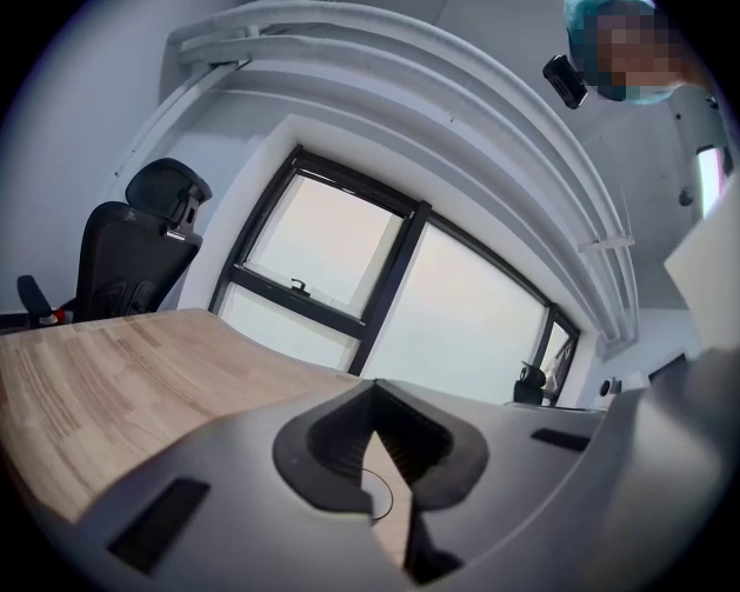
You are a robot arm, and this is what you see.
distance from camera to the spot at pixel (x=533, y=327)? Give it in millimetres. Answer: 1294mm
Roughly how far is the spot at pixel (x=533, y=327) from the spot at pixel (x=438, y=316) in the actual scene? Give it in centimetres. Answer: 110.1cm
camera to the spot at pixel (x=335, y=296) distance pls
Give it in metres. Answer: 1.008m
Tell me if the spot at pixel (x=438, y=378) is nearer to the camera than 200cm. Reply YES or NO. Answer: YES
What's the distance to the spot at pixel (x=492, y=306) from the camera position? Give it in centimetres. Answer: 119.4cm
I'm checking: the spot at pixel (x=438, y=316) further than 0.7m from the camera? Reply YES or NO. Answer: YES
